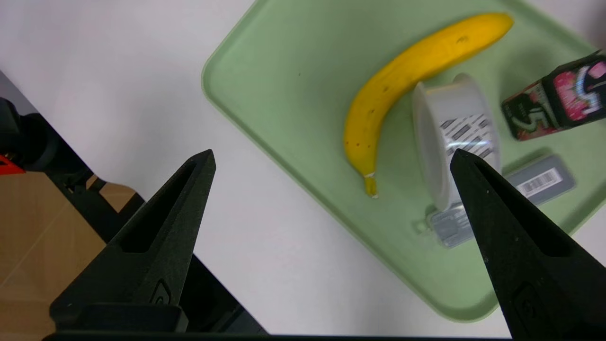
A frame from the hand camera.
How far into the scene is the surface at [122, 291], counting from the camera? Use a full sentence.
In camera coordinates, the surface at [122, 291] has a depth of 0.063 m.
For this image, determine the depth of the surface at [527, 163]. Use a full sentence.
The surface at [527, 163] sits 0.284 m from the camera.
The surface at [335, 310] is how far from the camera? Use a full sentence.
In camera coordinates, the surface at [335, 310] has a depth of 0.314 m.
